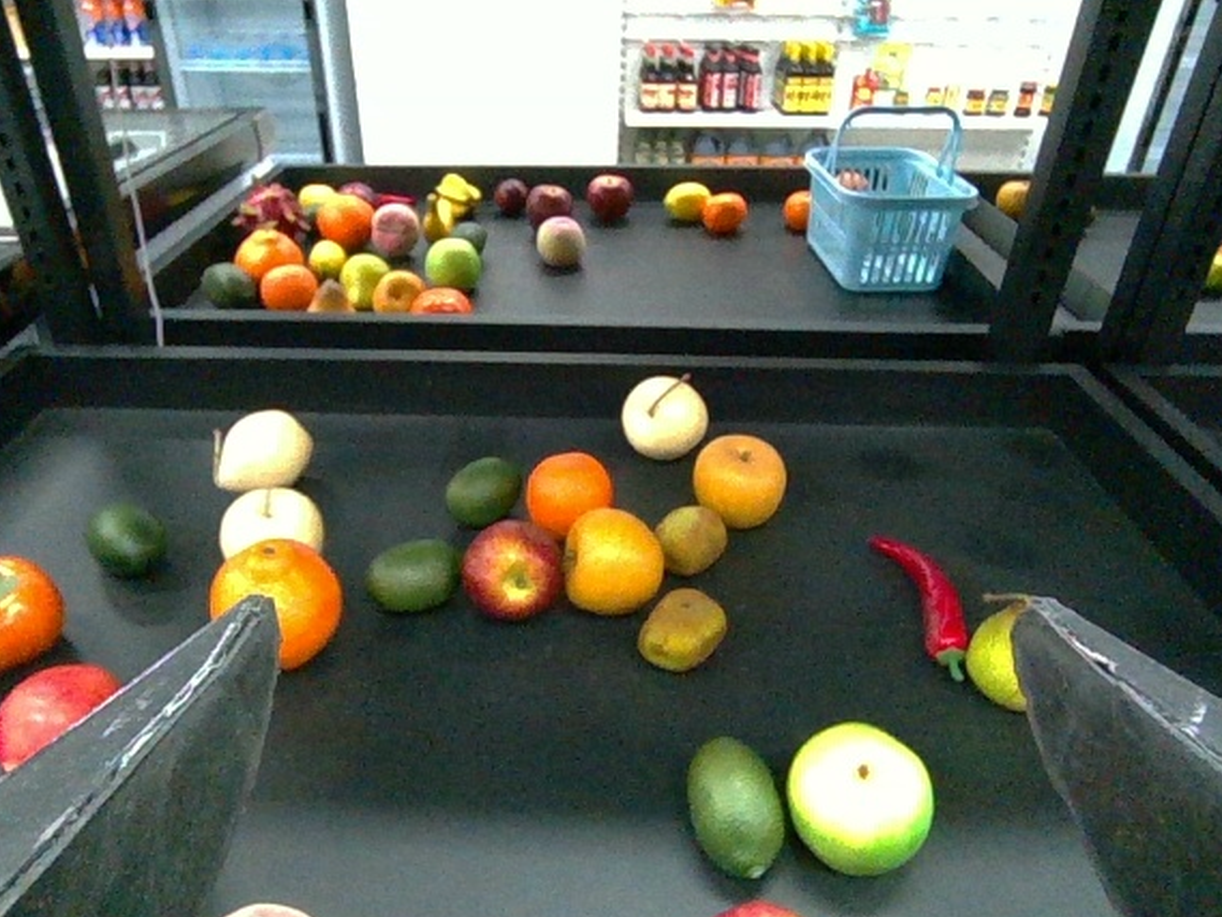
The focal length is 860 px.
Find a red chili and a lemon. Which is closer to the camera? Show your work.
Red chili: pixel (928, 593), depth ≈ 69.4 cm
Lemon: pixel (993, 656), depth ≈ 60.8 cm
Depths: 60.8 < 69.4
Closer to the camera: lemon
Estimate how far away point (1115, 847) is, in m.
0.085
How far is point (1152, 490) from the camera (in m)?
0.796
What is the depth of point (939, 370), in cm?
94.3
